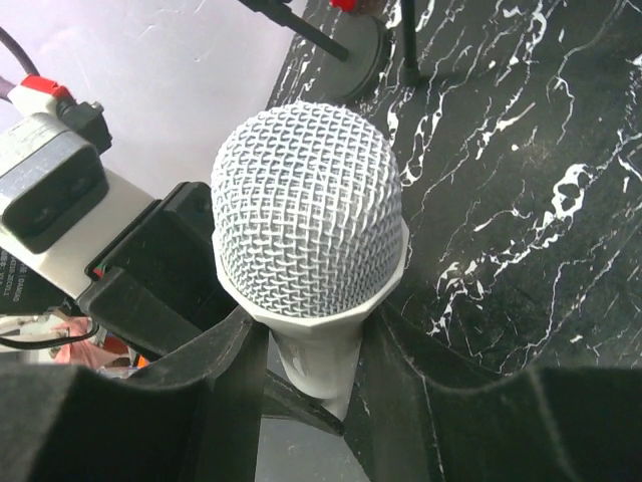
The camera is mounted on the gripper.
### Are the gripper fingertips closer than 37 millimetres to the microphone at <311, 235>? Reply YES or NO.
NO

